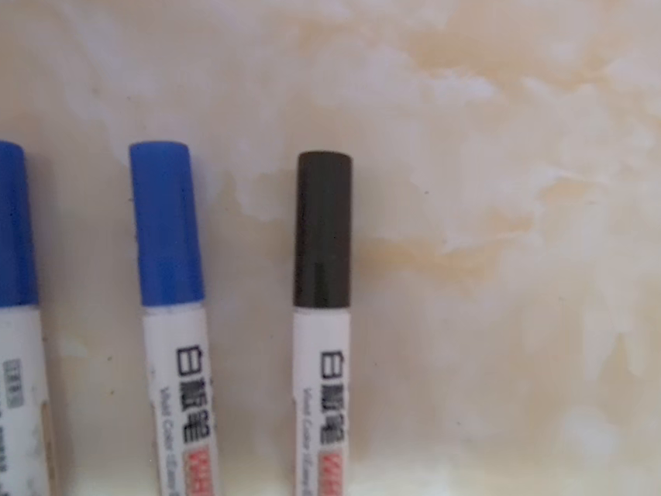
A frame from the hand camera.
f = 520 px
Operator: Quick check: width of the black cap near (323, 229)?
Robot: Roughly 13 mm
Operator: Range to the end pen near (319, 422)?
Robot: Roughly 123 mm
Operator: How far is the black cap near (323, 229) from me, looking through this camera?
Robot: Roughly 121 mm
